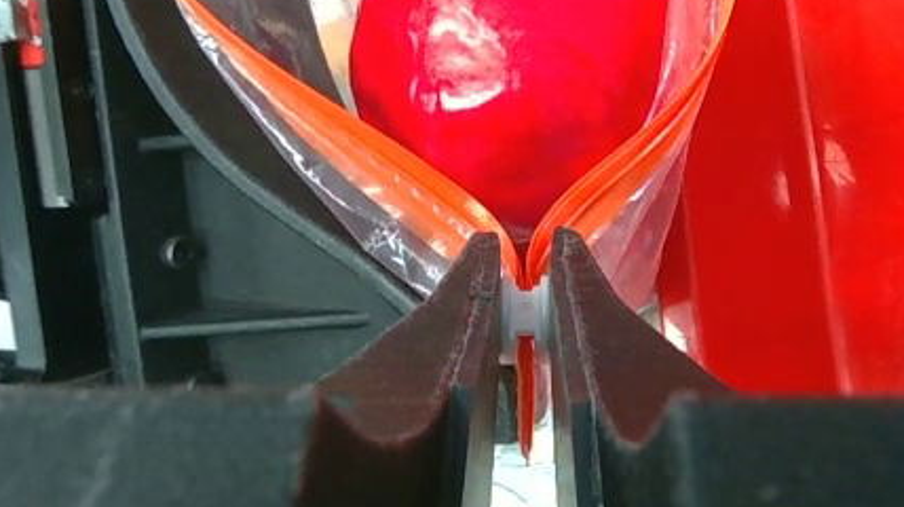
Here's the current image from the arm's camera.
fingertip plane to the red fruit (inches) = 1.4
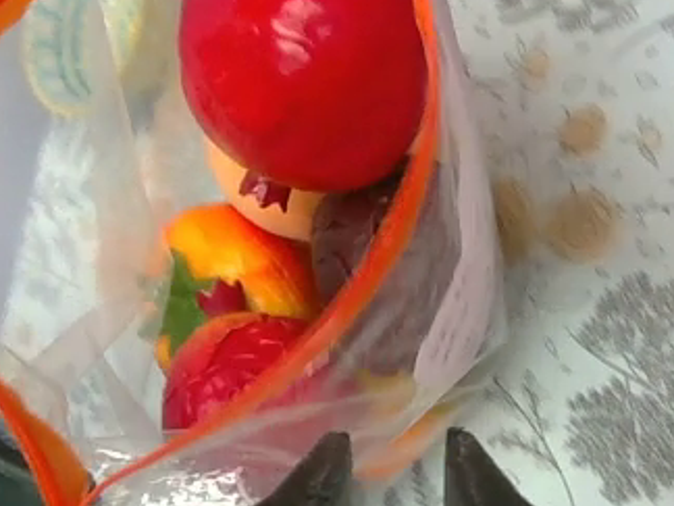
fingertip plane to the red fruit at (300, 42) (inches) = 4.7
